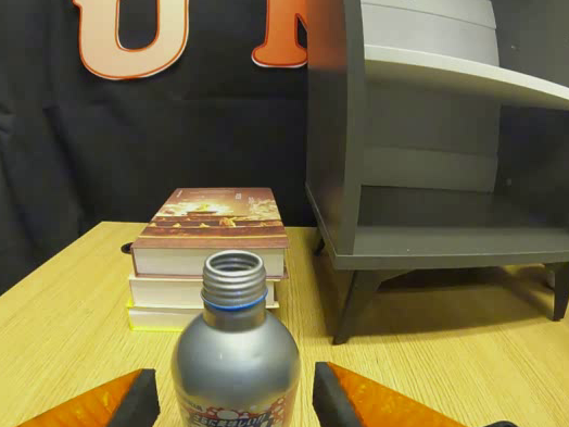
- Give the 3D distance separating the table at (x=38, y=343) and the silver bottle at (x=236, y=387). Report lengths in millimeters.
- About 382 millimeters apart.
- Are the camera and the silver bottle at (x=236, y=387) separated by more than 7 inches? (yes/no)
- no
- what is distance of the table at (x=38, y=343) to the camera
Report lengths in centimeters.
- Roughly 33.7 centimeters.
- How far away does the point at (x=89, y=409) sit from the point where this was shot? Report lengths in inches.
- Roughly 3.6 inches from the viewpoint.
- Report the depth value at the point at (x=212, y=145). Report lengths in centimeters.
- Close to 77.1 centimeters.
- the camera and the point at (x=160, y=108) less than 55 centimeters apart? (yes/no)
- no
